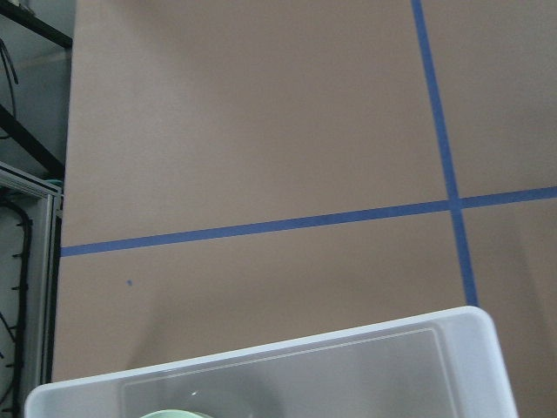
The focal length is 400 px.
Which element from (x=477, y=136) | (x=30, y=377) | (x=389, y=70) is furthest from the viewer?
(x=30, y=377)

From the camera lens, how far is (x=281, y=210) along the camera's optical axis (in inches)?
15.71

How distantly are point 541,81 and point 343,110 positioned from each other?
0.623ft

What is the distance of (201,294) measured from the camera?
1.284ft

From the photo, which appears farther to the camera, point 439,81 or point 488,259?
point 439,81

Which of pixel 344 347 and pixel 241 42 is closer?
pixel 344 347

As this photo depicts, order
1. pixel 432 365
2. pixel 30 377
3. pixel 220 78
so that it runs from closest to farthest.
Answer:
pixel 432 365 < pixel 220 78 < pixel 30 377

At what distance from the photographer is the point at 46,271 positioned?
1.217 m

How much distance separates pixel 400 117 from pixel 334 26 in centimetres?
12.8

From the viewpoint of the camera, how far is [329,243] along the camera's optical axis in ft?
1.258

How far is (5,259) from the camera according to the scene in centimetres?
124.1

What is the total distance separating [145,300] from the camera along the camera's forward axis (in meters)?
0.399

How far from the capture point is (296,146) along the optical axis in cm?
41.2

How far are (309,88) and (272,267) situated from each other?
0.626ft

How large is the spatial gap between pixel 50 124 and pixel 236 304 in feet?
4.709

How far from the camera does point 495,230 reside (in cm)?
36.2

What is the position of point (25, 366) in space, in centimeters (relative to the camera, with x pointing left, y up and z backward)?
(71.9, -43.9, -114.3)

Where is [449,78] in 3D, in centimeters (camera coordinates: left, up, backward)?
(-17.0, 13.2, -40.3)

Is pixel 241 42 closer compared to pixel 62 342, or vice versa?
pixel 62 342

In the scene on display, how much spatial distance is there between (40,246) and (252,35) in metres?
1.090

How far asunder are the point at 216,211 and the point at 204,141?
0.078 meters

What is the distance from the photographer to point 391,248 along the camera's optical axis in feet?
1.225

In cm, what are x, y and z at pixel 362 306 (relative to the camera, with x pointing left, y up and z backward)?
(-7.5, -8.6, -36.5)
